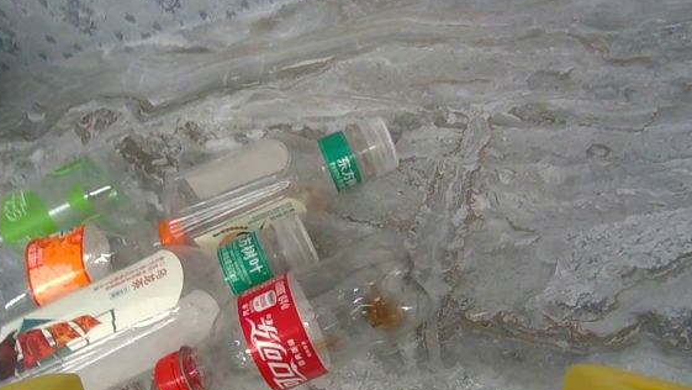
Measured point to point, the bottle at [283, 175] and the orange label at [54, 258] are 0.170 metres apart.
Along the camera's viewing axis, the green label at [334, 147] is 0.324 metres out.
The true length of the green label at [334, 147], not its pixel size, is 0.038 metres.
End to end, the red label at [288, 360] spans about 0.057 metres.
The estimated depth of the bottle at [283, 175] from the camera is 0.329 metres.
